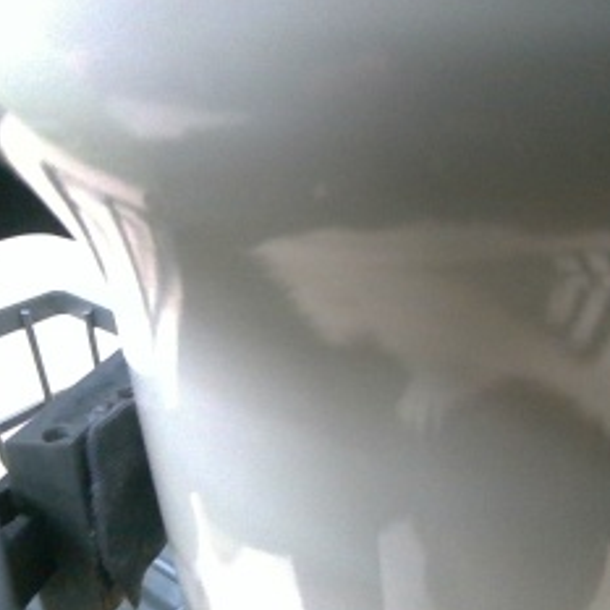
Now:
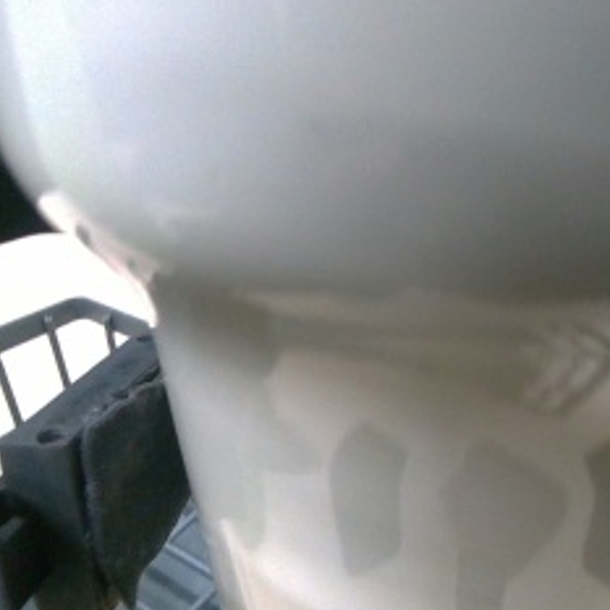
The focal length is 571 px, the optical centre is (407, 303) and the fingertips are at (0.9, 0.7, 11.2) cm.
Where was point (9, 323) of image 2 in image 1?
out of view
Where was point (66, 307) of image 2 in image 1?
[46, 301]
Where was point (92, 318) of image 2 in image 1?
[73, 312]
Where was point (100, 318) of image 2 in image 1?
[81, 312]
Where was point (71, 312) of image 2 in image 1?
[52, 306]
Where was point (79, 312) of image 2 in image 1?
[60, 307]
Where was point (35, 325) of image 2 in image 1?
[11, 319]
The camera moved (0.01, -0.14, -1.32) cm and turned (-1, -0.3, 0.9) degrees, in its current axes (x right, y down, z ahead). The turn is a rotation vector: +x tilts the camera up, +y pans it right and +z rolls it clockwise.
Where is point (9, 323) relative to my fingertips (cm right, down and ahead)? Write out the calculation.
Match in image 1: out of view, so can't triangulate
Estimated depth ≈ 21.6 cm
Right of the camera ≈ -15.2 cm
Down from the camera ≈ 0.8 cm
From the fingertips = (right, down, depth) - fingertips = (-15.2, 0.8, 21.6) - (0.9, 0.7, 11.2) = (-16.1, 0.1, 10.4) cm
Is that point where the fingertips would close? no
